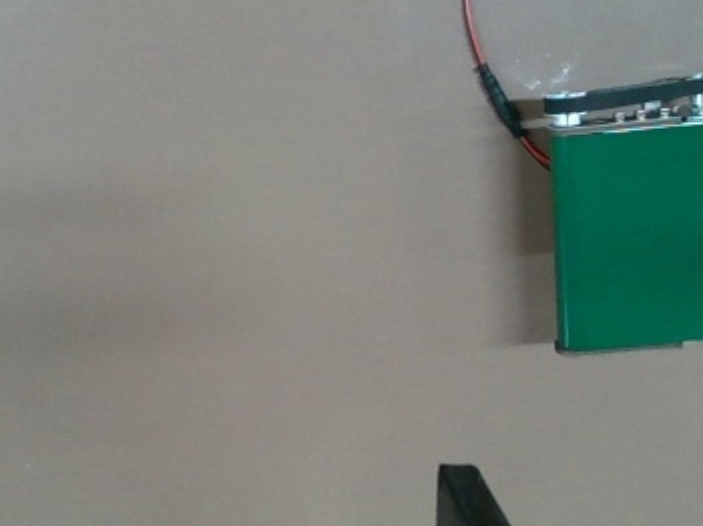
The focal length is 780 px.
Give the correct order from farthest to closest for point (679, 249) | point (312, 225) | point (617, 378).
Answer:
point (617, 378) > point (312, 225) > point (679, 249)

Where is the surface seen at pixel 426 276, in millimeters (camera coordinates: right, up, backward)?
(56, -9, -608)

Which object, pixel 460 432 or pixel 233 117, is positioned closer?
pixel 233 117

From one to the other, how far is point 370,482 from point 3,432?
0.30m

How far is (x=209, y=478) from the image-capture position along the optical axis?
0.65 meters

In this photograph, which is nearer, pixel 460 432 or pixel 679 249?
pixel 679 249

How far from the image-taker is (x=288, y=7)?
1.780ft

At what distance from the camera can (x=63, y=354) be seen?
60.7 centimetres

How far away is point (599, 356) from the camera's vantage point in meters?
0.64

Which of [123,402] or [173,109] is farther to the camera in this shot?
[123,402]

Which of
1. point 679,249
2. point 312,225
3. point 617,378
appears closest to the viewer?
point 679,249

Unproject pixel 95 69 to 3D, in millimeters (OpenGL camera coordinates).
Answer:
(-188, 142, -545)

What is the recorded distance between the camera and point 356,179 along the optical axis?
583 mm

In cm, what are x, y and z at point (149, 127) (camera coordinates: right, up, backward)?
(-15.0, 10.1, -56.0)

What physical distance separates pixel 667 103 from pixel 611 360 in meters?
0.21

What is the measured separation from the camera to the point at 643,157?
1.715 ft

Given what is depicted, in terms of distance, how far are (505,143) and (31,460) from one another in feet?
1.49

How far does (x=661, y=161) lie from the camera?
1.720ft

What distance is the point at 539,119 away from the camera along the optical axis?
0.58 m

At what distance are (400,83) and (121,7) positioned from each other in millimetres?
210

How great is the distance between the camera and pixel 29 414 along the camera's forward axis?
620 mm

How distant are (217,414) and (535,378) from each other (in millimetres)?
252

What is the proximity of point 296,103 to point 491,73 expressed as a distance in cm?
14.2
